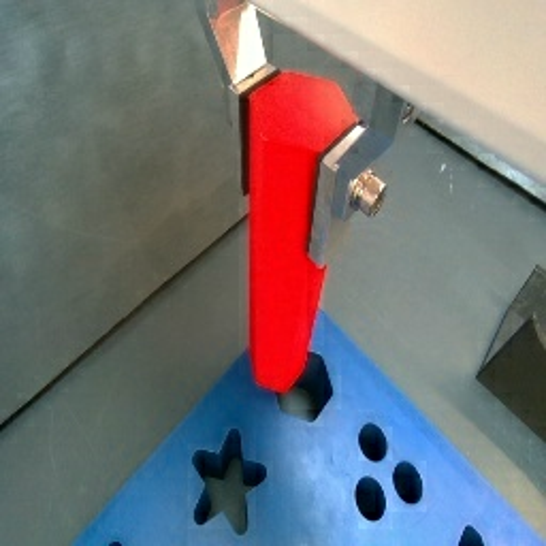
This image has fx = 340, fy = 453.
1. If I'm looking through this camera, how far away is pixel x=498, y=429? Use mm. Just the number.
277
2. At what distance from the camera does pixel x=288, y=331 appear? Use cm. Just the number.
17.1
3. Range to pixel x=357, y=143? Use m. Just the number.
0.110
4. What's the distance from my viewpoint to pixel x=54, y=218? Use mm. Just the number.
270
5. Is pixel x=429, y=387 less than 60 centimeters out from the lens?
yes
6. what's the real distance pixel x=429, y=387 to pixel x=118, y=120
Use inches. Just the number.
12.9
